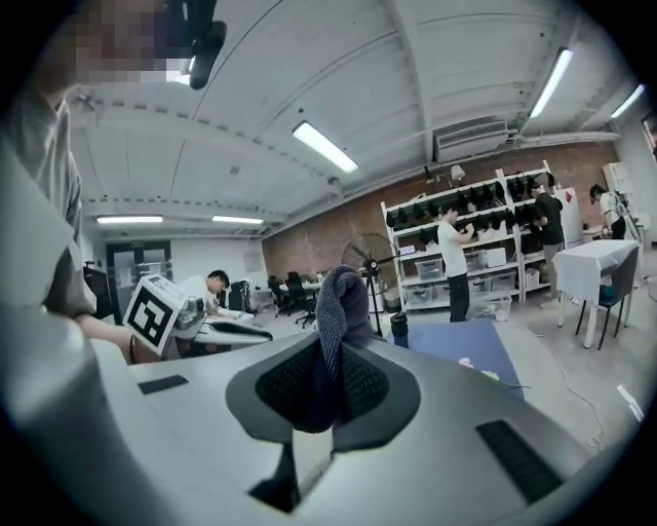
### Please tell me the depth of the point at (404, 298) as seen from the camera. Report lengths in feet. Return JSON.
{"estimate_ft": 8.3}

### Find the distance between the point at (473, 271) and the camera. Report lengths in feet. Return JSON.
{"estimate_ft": 6.1}

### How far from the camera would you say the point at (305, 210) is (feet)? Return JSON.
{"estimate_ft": 14.3}

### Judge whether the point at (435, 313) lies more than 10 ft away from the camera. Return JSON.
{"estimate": false}

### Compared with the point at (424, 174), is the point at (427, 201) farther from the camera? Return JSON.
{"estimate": false}

